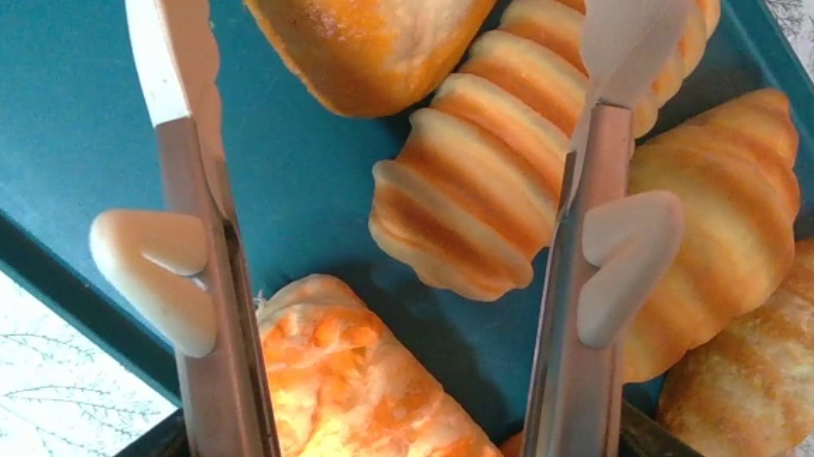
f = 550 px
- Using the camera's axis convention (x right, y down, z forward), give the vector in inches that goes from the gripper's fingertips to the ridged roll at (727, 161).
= (4.7, -2.3, 3.8)
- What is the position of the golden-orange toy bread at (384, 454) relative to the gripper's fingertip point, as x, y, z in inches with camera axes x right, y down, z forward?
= (-0.1, 1.3, 2.6)
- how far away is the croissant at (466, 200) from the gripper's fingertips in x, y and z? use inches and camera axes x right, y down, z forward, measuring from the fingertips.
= (0.9, -1.7, 2.9)
